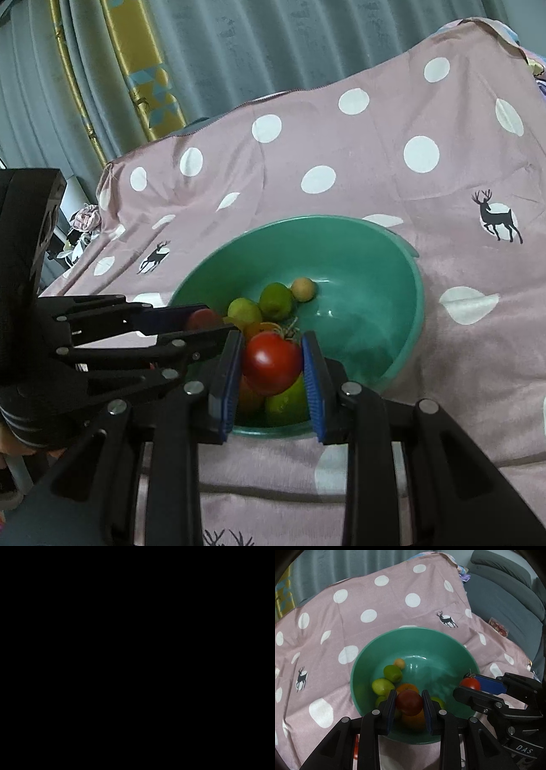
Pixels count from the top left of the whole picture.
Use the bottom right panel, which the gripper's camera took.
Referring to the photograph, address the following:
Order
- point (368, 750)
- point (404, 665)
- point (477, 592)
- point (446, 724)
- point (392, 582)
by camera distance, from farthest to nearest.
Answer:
point (477, 592)
point (392, 582)
point (404, 665)
point (446, 724)
point (368, 750)

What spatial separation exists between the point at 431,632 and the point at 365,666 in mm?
148

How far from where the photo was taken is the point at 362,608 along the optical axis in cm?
36.0

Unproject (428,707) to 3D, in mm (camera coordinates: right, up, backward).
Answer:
(17, -37, -85)

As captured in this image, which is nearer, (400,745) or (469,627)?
(400,745)

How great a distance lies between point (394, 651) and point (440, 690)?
12.9cm

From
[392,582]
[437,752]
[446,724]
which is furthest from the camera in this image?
[392,582]

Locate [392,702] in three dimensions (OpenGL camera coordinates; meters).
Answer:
(-0.017, -0.035, -0.095)

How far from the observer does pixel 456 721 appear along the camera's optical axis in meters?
0.063

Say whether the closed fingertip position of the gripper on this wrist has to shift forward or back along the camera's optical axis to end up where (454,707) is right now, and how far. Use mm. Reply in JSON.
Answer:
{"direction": "forward", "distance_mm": 34}

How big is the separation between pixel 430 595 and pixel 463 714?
466 mm

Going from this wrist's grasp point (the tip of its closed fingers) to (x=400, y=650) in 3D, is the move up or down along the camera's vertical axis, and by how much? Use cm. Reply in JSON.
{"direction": "up", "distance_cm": 6.9}

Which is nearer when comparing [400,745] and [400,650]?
[400,745]

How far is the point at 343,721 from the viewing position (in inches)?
2.36

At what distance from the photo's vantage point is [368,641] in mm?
296

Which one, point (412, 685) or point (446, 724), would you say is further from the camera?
point (412, 685)

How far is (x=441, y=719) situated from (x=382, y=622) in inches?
14.57

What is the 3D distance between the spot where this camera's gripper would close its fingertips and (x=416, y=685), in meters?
0.085

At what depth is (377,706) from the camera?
0.155m

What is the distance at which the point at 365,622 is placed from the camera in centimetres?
35.4

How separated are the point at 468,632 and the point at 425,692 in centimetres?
39.7

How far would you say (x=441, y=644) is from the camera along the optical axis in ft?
0.702

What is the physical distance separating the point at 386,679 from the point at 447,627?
32.2 centimetres

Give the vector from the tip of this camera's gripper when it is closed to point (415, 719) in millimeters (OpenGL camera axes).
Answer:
(8, -42, -4)

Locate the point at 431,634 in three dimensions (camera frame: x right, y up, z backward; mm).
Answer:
(47, 66, -211)

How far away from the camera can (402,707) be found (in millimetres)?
100

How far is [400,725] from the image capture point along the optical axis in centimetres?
13.1
